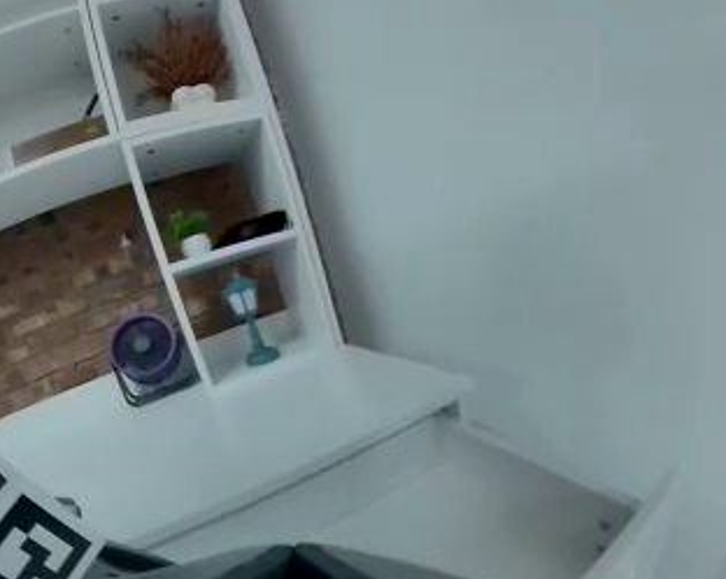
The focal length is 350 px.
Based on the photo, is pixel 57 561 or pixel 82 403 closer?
pixel 57 561

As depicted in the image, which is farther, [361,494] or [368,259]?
[368,259]

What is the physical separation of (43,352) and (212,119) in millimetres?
702

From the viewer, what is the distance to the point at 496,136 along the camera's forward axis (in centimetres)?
52.1

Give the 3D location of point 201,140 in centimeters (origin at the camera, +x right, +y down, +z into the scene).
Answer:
(-31.4, -31.5, 65.9)

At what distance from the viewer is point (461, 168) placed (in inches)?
23.22

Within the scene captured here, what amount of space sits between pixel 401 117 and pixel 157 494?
72.8 centimetres

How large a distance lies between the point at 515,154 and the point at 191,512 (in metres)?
0.612

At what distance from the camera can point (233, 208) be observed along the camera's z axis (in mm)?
908

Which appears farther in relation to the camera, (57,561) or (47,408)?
(47,408)

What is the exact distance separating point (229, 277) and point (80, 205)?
1.444 feet

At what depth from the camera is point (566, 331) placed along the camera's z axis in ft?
1.645

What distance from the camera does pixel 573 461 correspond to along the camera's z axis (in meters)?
0.517

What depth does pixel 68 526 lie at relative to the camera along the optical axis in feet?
0.372

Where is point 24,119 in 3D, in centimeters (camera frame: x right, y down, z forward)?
(-77.2, -46.4, 59.5)

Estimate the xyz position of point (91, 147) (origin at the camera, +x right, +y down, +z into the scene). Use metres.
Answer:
(-0.458, -0.276, 0.504)

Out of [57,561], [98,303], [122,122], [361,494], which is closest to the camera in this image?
[57,561]

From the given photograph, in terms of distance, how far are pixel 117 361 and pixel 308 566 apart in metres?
0.733

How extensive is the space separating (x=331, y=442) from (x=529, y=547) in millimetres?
242

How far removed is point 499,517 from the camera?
0.343 meters

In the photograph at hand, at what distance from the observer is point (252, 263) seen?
3.123 feet

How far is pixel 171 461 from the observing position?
375 millimetres

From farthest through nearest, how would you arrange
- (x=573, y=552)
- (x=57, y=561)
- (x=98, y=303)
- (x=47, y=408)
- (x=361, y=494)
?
(x=98, y=303)
(x=47, y=408)
(x=361, y=494)
(x=573, y=552)
(x=57, y=561)
